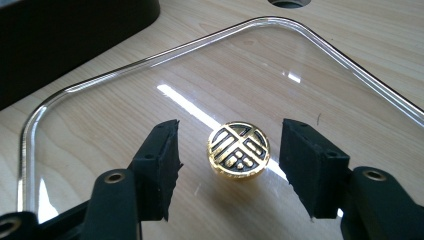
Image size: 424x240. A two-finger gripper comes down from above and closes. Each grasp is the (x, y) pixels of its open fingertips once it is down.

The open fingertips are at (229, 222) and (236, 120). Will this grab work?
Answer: Yes

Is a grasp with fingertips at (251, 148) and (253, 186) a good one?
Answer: No

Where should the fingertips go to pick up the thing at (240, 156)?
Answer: [[191, 161], [284, 169]]

